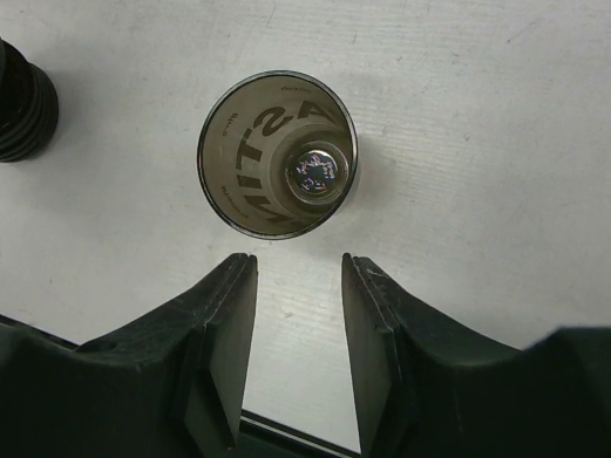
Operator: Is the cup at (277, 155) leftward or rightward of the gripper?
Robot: left
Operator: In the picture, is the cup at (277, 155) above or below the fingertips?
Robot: In the picture, the cup at (277, 155) is above the fingertips.
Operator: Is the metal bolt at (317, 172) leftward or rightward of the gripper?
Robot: right
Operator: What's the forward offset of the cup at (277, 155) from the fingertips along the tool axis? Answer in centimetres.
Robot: That'd be 14.7 cm.
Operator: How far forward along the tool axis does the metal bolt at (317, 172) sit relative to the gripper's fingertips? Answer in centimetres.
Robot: Roughly 13.8 cm ahead of the tips.
